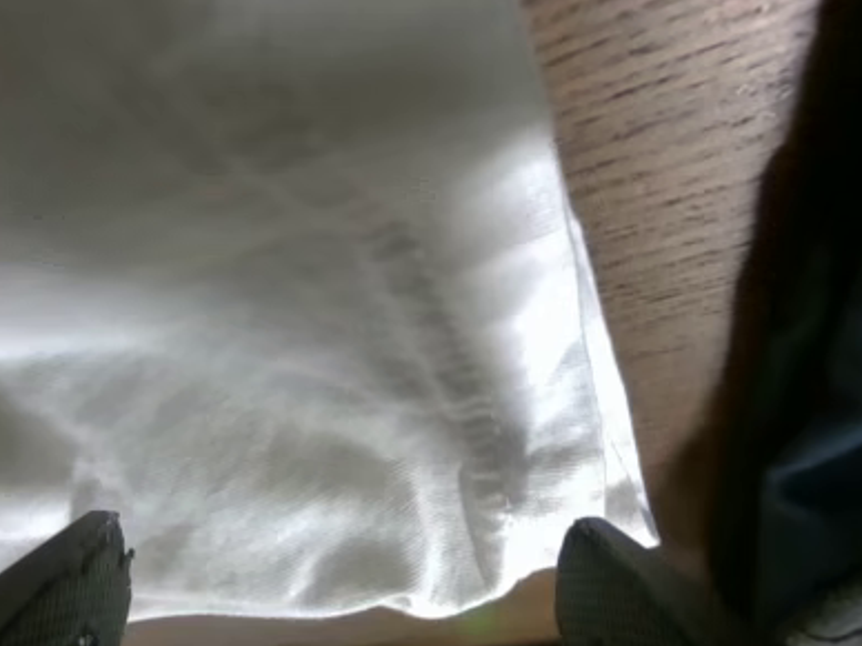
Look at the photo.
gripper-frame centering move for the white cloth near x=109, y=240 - 0.027 m to the left / 0.041 m up
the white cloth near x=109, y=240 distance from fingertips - 0.049 m
